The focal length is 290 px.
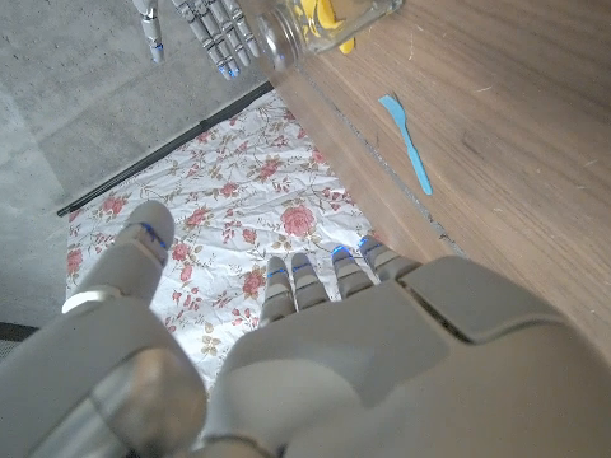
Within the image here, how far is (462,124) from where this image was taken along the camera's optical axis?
0.684ft

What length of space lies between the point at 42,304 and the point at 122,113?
98.2cm

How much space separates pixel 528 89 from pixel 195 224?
76.6cm

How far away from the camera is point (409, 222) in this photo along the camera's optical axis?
0.41 meters

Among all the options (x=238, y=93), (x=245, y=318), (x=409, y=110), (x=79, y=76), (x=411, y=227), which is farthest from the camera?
(x=238, y=93)

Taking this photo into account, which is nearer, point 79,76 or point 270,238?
point 270,238

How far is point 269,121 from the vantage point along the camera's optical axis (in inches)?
35.11

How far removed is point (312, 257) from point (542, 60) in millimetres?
544

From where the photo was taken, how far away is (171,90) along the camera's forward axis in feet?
3.02

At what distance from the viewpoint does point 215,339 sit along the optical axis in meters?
0.62

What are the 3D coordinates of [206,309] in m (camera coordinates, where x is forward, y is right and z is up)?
(0.660, -0.229, -0.174)

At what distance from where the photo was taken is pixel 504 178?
0.20 meters

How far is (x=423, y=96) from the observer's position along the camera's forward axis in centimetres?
23.5

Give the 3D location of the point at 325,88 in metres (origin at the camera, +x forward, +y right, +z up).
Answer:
(0.456, 0.031, 0.204)

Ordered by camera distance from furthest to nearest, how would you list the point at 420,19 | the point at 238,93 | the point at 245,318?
the point at 238,93
the point at 245,318
the point at 420,19

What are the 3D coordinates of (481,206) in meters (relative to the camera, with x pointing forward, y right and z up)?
(0.235, 0.146, 0.017)

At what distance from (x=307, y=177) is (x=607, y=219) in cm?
63.7

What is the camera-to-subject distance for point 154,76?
0.88 meters

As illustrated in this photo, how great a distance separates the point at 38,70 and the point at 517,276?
43.18 inches

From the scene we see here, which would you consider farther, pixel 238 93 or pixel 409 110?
pixel 238 93

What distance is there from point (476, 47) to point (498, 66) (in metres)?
0.02

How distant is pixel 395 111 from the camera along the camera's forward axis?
286 mm

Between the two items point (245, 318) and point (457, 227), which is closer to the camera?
point (457, 227)
